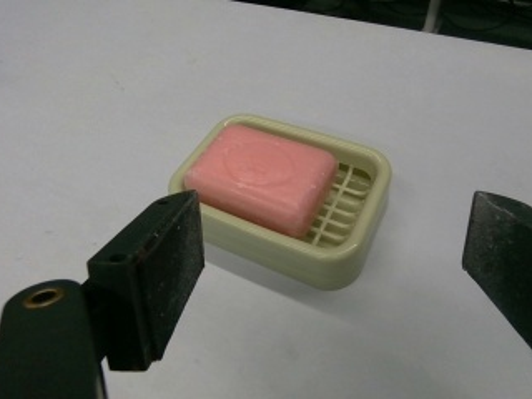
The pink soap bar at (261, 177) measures 5cm across.
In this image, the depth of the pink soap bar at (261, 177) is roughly 20cm.
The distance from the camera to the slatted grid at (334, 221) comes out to 21cm.
